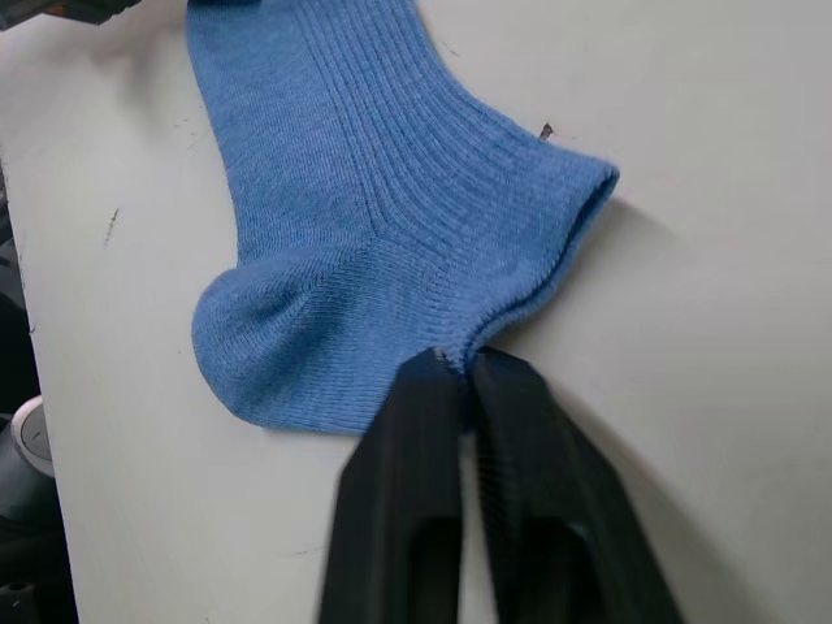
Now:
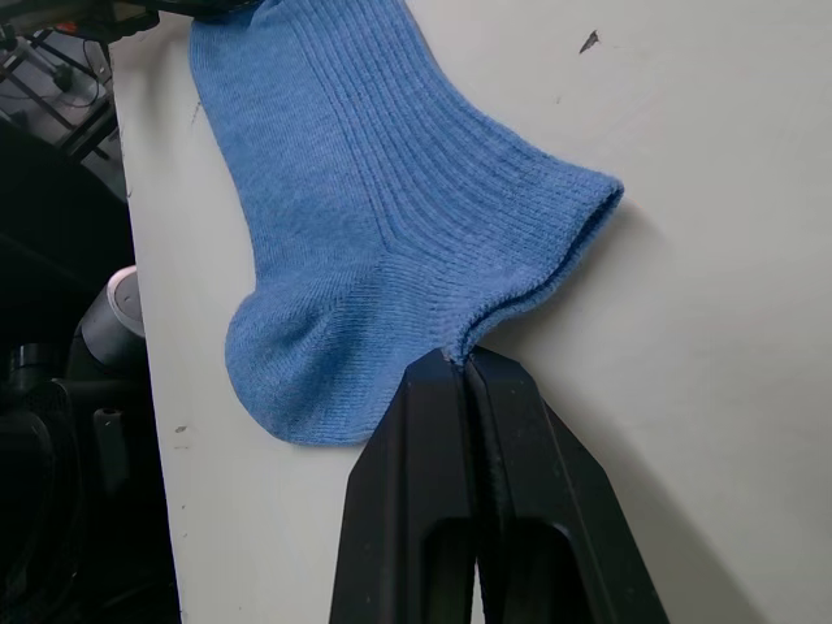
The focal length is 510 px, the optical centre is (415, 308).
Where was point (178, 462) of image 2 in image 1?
out of view
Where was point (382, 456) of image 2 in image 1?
on the gripper
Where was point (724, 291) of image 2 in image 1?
[750, 393]
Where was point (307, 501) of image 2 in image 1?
out of view
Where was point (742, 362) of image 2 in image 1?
[790, 472]
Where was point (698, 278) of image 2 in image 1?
[719, 381]
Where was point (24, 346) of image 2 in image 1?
out of view
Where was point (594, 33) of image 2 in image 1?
[548, 126]
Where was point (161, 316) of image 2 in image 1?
[86, 476]
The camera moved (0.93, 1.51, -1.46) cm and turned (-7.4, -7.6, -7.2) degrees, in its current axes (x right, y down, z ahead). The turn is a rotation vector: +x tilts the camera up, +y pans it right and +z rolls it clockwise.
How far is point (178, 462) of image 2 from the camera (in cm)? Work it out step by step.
In image 1: out of view, so can't triangulate
Depth ~ 14.9 cm
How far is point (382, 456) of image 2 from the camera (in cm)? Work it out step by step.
In image 1: it moves with the camera, so can't triangulate
Depth ~ 6.7 cm
